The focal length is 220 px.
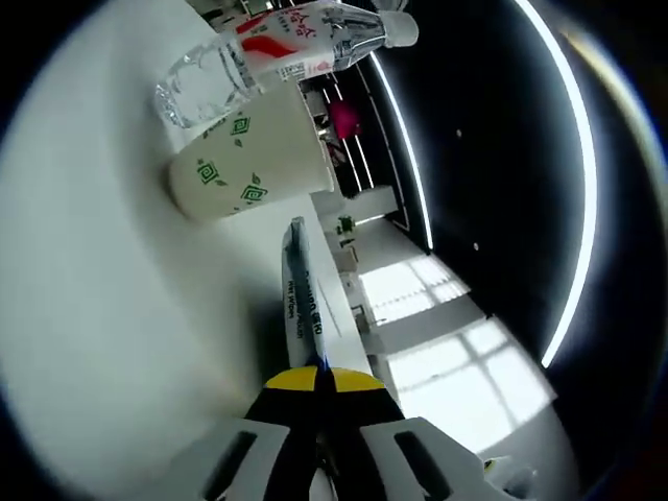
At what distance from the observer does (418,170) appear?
141.74 inches

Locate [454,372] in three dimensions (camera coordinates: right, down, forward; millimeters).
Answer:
(1448, 1280, 2068)

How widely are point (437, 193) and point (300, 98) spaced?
13.078 feet

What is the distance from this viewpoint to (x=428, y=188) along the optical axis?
361.0 centimetres

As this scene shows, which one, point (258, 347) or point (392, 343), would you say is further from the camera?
point (392, 343)

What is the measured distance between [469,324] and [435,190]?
2.298 meters

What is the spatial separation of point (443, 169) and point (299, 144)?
3.668m

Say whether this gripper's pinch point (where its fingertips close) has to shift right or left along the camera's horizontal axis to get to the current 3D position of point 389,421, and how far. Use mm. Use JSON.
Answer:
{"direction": "right", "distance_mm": 23}

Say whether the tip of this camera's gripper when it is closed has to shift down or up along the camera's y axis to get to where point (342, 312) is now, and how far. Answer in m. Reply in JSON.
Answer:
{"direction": "down", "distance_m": 0.116}

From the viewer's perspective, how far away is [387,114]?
3.666 meters

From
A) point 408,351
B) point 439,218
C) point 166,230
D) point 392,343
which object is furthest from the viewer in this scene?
point 439,218

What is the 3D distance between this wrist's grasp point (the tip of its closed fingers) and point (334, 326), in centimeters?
38.3

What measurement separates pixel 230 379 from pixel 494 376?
280.5 cm

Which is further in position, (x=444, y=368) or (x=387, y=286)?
(x=387, y=286)

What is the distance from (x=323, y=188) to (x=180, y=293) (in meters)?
0.093

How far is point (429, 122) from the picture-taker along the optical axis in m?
2.661

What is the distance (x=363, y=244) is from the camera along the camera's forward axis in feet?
18.617

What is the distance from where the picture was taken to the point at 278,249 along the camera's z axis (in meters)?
0.269

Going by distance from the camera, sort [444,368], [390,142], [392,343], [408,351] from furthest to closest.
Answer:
[390,142] > [392,343] > [408,351] > [444,368]

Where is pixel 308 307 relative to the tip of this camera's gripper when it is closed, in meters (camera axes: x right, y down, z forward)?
(-0.011, -0.024, 0.006)

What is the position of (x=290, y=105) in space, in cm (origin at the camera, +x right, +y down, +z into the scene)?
(-1.8, -6.9, 7.8)

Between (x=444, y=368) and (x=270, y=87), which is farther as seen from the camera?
(x=444, y=368)

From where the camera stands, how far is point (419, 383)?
84.55 inches

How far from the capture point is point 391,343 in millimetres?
2840

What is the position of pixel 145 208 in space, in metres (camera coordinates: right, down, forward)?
(-0.089, -0.026, 0.076)

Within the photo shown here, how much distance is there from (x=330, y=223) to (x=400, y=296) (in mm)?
1720

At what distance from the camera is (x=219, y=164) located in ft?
0.294
